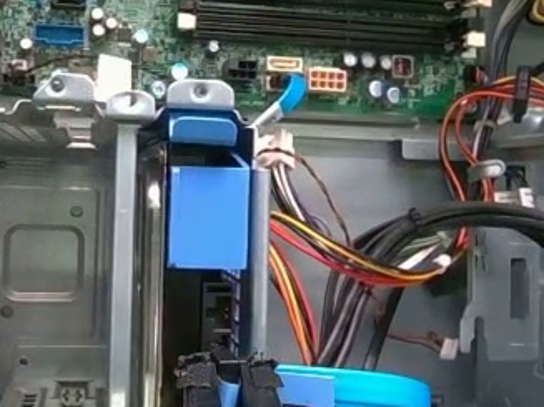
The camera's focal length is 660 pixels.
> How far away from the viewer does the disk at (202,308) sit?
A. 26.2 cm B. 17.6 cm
B
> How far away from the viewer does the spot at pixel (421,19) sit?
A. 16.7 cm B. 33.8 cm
B
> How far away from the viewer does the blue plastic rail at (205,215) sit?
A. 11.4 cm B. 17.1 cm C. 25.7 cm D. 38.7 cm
B
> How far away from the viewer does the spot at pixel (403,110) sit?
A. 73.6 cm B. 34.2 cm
B
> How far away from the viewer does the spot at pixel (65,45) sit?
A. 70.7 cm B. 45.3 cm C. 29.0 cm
C
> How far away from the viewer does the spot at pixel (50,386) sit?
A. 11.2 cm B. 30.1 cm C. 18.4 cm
B
